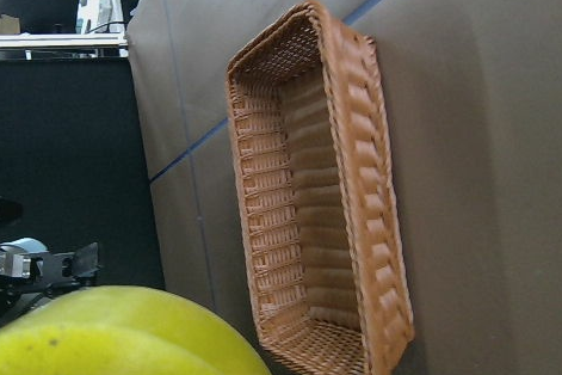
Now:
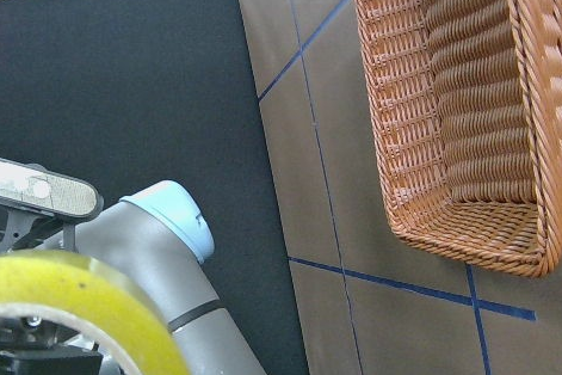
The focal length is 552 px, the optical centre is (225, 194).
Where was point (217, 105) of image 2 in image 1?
[109, 185]
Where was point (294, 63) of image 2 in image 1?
[182, 160]
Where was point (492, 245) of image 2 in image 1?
[336, 371]
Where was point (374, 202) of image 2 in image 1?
[249, 301]
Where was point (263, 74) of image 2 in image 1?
[154, 160]
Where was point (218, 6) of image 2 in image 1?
[115, 90]
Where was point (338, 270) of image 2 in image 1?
hidden
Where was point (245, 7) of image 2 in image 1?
[140, 95]
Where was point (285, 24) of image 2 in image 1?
[176, 122]
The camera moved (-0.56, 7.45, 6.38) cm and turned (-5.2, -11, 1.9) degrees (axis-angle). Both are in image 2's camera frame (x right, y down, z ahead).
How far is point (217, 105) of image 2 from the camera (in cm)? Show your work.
Match in image 1: (109, 185)
Lens distortion: small
With the camera's turn undone = (109, 185) rotated by (5.2, 11, -1.9) degrees = (215, 137)
Shift in y = 137 - 105 = 32 px
Pixels from centre = 137 - 194 = -57 px
Depth = (focal length * move down - pixels from centre * move ahead) / shift = (552 * 7.45 - (-57) * 6.38) / 32 = (4112.4 - (-363.66)) / 32 = 4476.06 / 32 = 139.9 cm
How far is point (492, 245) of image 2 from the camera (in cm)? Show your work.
Match in image 1: (336, 371)
Lens distortion: small
With the camera's turn undone = (336, 371) rotated by (5.2, 11, -1.9) degrees = (453, 320)
Shift in y = 320 - 245 = 75 px
Pixels from centre = 320 - 194 = 126 px
Depth = (focal length * move down - pixels from centre * move ahead) / shift = (552 * 7.45 - 126 * 6.38) / 75 = (4112.4 - 803.88) / 75 = 3308.52 / 75 = 44.1 cm
